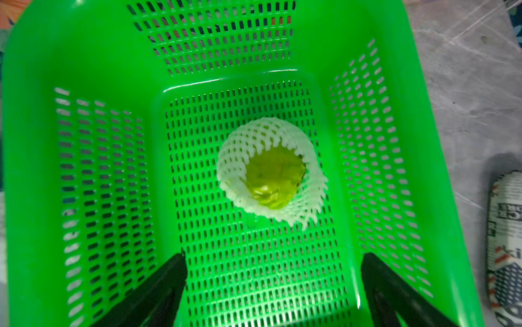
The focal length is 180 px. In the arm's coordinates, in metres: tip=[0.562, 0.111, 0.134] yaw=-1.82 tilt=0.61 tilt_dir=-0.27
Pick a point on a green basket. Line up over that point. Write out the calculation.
Green basket: pixel (133, 83)
Going straight down, the gripper lands at: (268, 224)
Gap right in the image ~ -0.133 m
Gap up in the image ~ 0.128 m
Image right, in the arm's axes = (cos(yaw), sin(yaw)) = (cos(-1.82), sin(-1.82)) = (-0.247, -0.969)
Image up, in the arm's axes = (-sin(yaw), cos(yaw)) = (0.969, -0.247)
Move = gap right * image right + gap up * image up = -0.133 * (-0.247, -0.969) + 0.128 * (0.969, -0.247) = (0.157, 0.097) m
Target = tip + move = (0.562, 0.111) + (0.157, 0.097) = (0.719, 0.208) m
Length of the move = sqrt(0.157**2 + 0.097**2) = 0.185 m
Lined up to begin with (within 0.02 m)? 0.185 >= 0.02, so no
